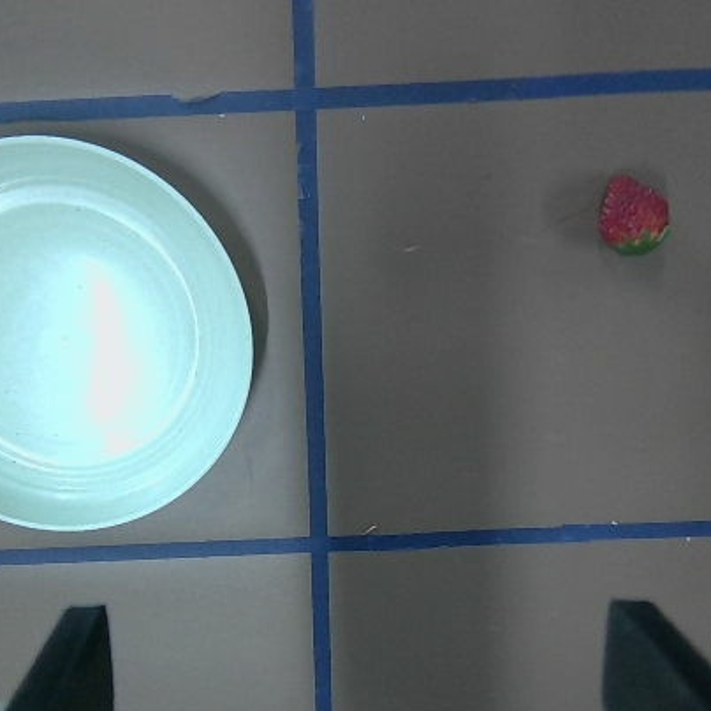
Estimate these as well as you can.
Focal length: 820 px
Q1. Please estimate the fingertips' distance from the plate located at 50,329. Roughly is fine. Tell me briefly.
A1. Close to 31 cm.

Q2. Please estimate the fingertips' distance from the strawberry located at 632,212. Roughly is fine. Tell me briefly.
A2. Close to 30 cm.

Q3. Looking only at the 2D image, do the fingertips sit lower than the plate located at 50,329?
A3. Yes.

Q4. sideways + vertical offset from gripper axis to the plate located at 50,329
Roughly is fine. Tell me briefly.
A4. It's 15 cm left and 3 cm up.

